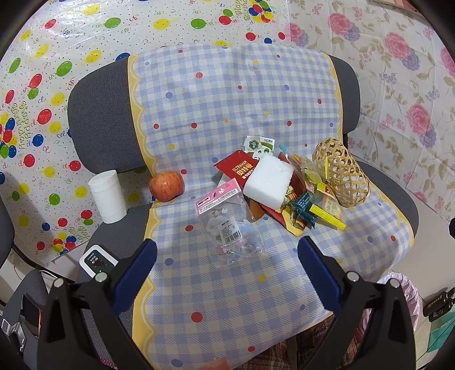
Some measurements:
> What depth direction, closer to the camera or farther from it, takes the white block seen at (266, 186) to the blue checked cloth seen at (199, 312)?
closer
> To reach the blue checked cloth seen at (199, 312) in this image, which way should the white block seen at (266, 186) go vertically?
down
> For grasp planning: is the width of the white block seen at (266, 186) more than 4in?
no
